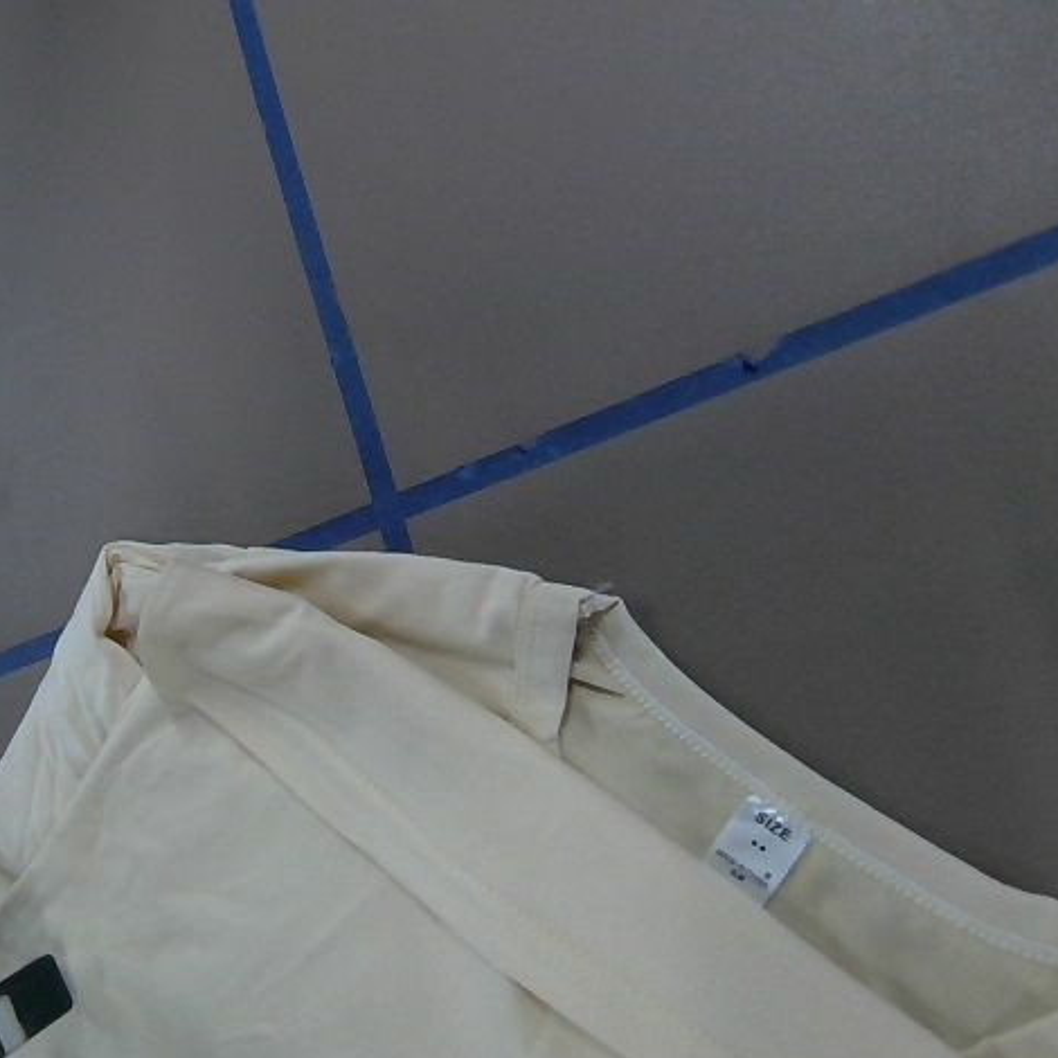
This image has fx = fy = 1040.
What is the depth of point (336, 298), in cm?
37.9
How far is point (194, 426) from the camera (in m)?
0.40
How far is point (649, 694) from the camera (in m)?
0.31
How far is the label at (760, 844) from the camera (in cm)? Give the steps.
Actual span: about 2.6 cm
Endpoints: (732, 883), (785, 811)
Span in pixels = sqrt((785 - 732)^2 + (883 - 811)^2) = 89 px
Depth = focal length * actual span / span in pixels = 1040 * 2.6 / 89 = 30.4 cm
